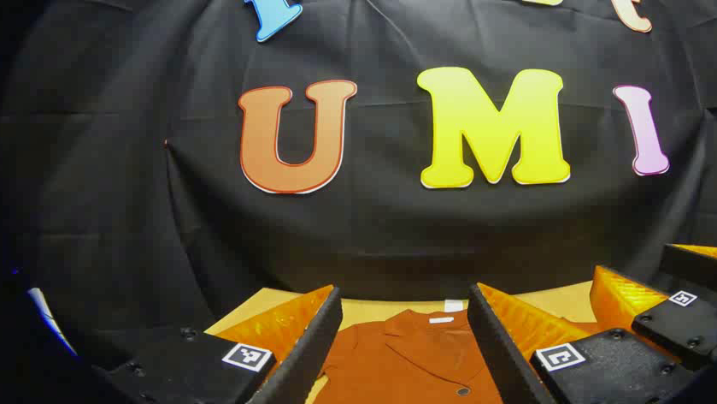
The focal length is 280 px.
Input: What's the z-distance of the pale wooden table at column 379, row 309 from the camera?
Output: 63.0 cm
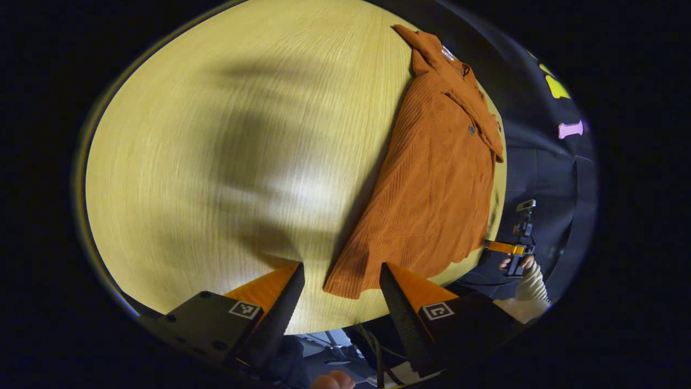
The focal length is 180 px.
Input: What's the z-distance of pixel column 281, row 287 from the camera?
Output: 9.4 cm
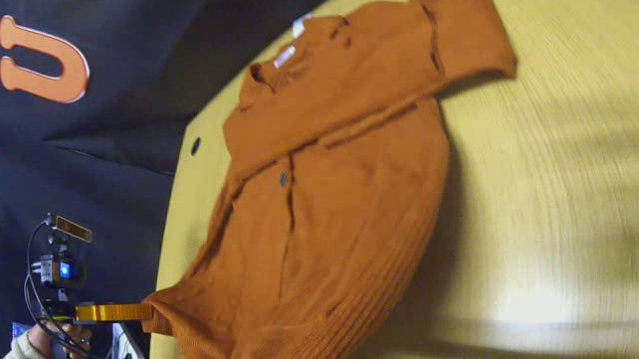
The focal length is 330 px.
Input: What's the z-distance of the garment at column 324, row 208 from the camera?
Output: 34.3 cm
